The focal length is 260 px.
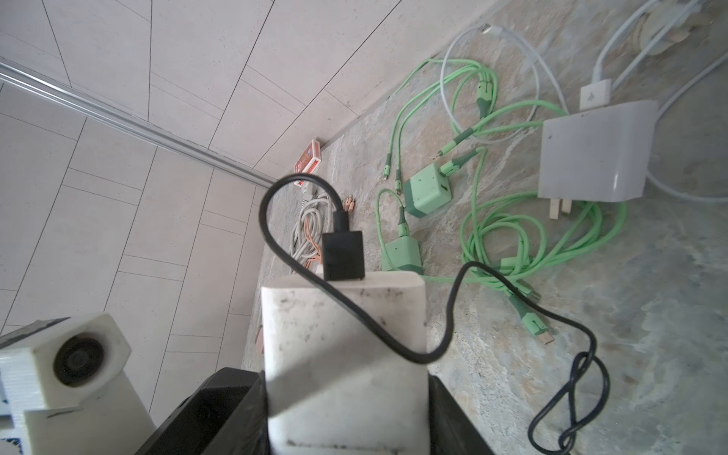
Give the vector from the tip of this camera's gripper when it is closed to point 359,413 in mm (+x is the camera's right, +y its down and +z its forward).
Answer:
(4, -4, -18)

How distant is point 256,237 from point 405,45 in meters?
0.608

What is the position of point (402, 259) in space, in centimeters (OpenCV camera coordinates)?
(5.7, 1.5, 27.9)

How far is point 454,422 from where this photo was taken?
68 mm

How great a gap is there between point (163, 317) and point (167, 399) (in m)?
0.182

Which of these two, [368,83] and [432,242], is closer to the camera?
[432,242]

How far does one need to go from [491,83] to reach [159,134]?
733mm

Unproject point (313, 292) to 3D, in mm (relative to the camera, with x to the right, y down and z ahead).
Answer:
(-11, 13, 76)

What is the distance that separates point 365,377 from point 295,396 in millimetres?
22

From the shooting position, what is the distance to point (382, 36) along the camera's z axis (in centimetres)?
37.1

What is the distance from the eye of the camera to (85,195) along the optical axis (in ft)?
1.867

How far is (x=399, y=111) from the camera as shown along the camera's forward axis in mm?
390

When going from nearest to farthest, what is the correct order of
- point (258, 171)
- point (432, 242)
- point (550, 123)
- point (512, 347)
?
point (550, 123)
point (512, 347)
point (432, 242)
point (258, 171)

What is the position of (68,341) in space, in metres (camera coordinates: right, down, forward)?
(-0.128, 0.040, 0.115)

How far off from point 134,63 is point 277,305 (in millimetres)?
632

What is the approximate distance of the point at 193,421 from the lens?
0.502ft

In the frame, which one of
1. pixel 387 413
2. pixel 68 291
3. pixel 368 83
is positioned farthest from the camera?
pixel 68 291

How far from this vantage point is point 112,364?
12.8 cm

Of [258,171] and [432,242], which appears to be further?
[258,171]

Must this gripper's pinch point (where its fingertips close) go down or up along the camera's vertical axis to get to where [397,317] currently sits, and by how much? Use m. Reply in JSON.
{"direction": "up", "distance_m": 0.031}

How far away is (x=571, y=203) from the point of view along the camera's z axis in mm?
195

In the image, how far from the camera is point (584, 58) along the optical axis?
0.695 ft

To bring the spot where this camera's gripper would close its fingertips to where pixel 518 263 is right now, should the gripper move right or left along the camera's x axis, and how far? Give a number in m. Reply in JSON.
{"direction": "right", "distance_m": 0.129}

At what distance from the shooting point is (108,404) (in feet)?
0.418

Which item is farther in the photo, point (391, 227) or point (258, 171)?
point (258, 171)

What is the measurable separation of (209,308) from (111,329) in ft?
2.051

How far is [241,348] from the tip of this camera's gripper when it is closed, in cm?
73.4
